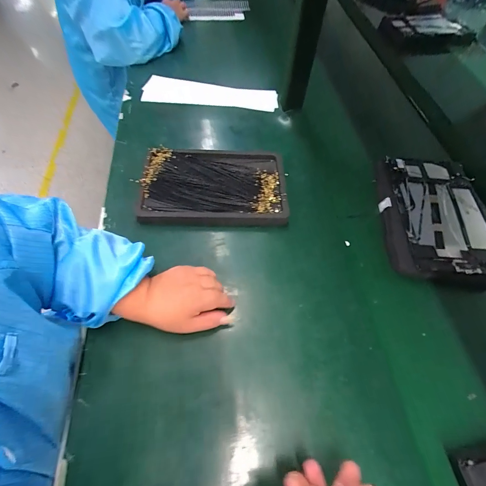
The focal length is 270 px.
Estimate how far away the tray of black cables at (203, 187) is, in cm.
48.2
